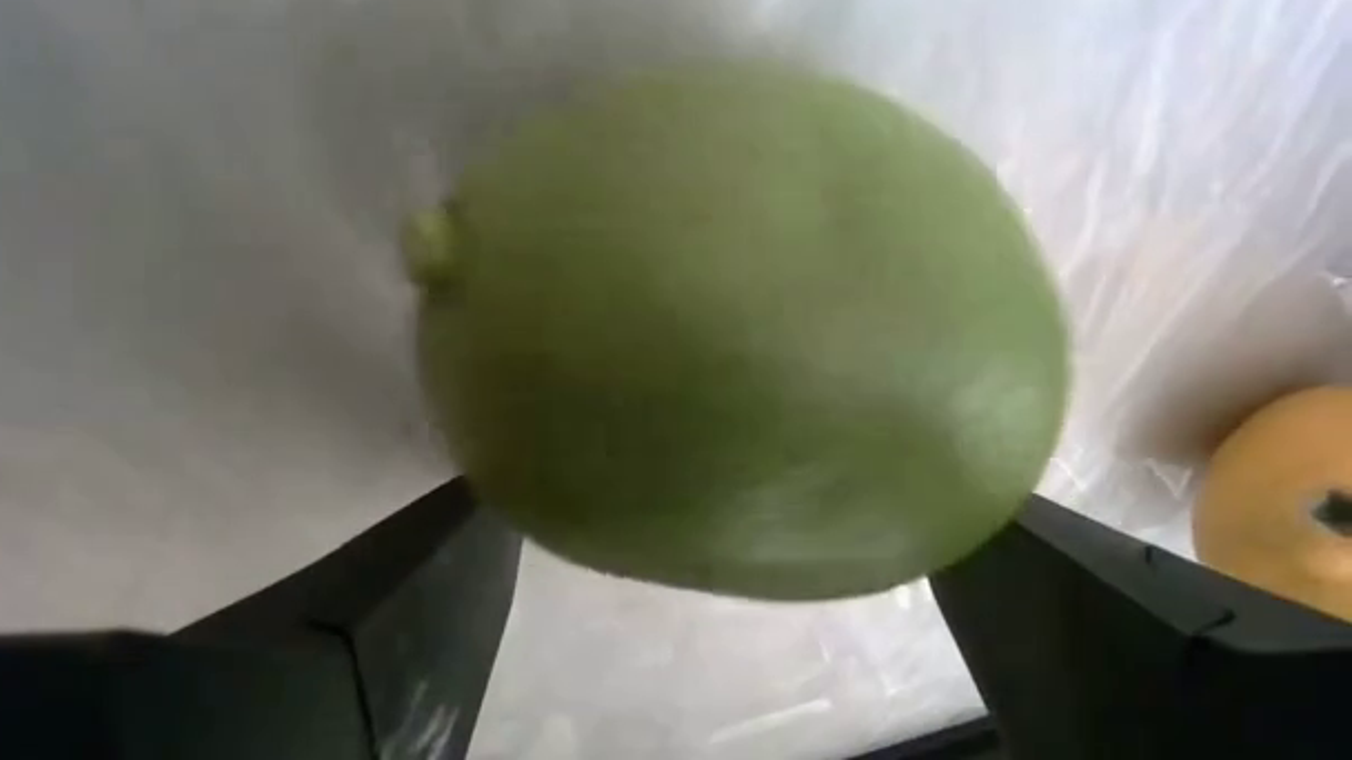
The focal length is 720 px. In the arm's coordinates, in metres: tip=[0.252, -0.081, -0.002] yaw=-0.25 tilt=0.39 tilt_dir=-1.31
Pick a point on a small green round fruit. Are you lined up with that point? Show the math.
Small green round fruit: at (742, 334)
Going straight down, the gripper lands at: (697, 439)
Gap right in the image ≈ -0.005 m, ignoring height (the point only appears right of the landing spot because of the viewpoint)
Gap up in the image ≈ 0.043 m
Image right, in the arm's axes = (cos(yaw), sin(yaw)) = (cos(-0.25), sin(-0.25)) = (0.969, -0.247)
Image up, in the arm's axes = (-sin(yaw), cos(yaw)) = (0.247, 0.969)
Move = gap right · image right + gap up · image up = -0.005 · (0.969, -0.247) + 0.043 · (0.247, 0.969) = (0.006, 0.043) m
New position = tip + move = (0.252, -0.081) + (0.006, 0.043) = (0.258, -0.038) m
Length of the move = √(0.006² + 0.043²) = 0.043 m
Lined up (within 0.02 m)? 0.043 ≥ 0.02, so no
